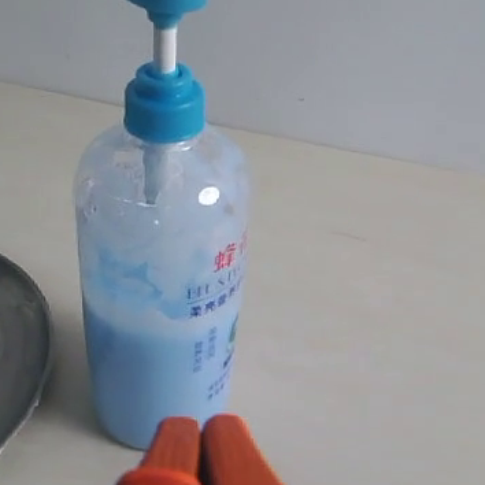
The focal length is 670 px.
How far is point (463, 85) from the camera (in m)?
0.594
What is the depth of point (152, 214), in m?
0.301
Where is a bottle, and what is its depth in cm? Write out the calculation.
Location: (162, 182)
Edge pixels: (77, 213), (247, 213)
Size in the image = 247 - 77 = 170 px
Physical size ≈ 8.1 cm
Distance = focal length × physical size / size in the image = 670 × 8.1 / 170 = 31.9 cm
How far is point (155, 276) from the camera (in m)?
0.314
